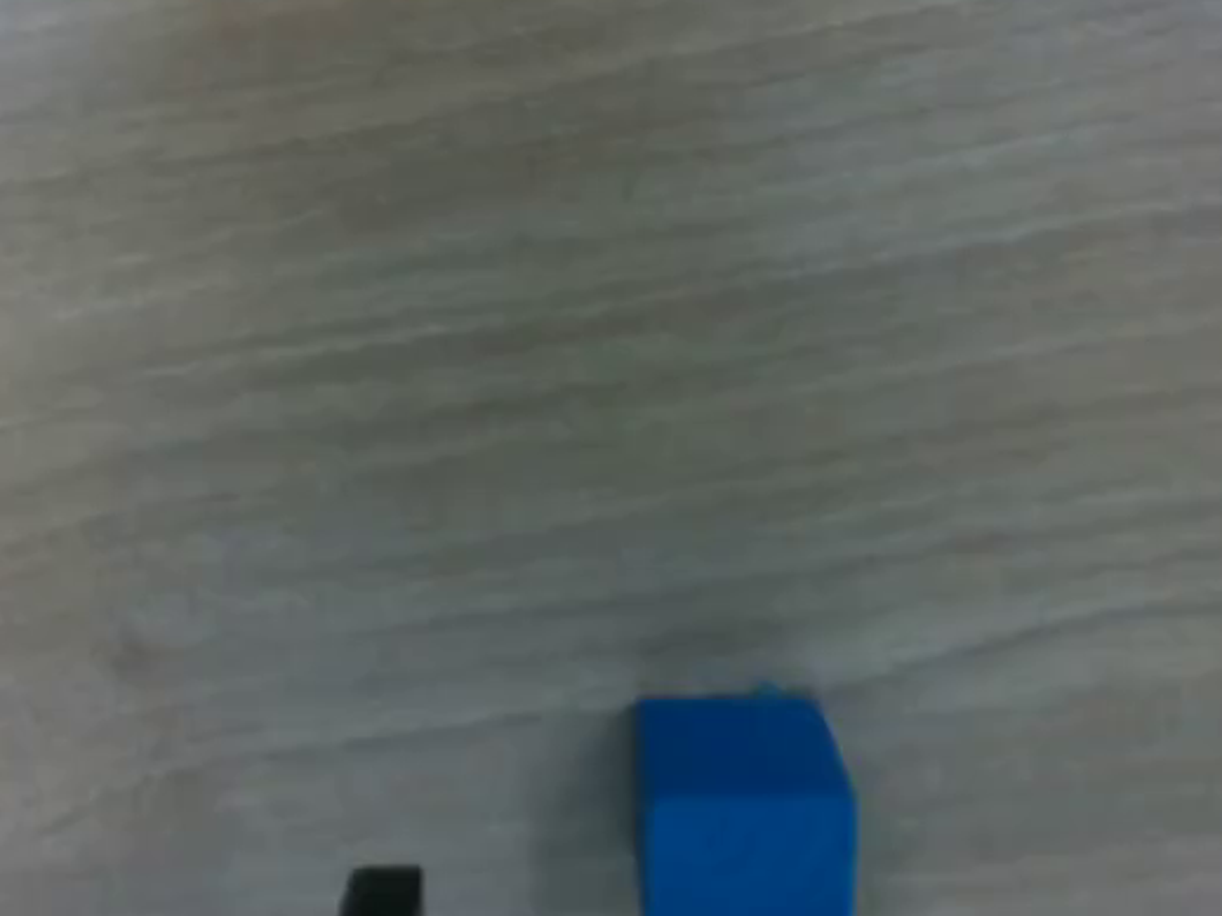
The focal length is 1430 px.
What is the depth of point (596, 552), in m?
0.194
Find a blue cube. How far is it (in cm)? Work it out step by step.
Position in the image: (742, 785)
Edge pixels: (641, 828), (855, 828)
Size in pixels = 855 - 641 = 214 px
Real size ≈ 2.5 cm
Distance from the camera = focal length * real size / size in pixels = 1430 * 2.5 / 214 = 16.7 cm
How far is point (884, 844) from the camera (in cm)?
20.5
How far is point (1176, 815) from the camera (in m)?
0.204
